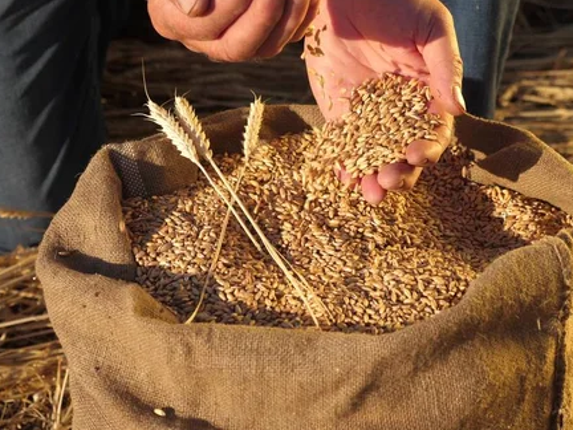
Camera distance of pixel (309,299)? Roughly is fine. ~115 cm
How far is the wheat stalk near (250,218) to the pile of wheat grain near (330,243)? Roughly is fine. ~7 cm
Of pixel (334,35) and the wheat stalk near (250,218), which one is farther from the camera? pixel (334,35)
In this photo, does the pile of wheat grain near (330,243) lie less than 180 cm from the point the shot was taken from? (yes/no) yes
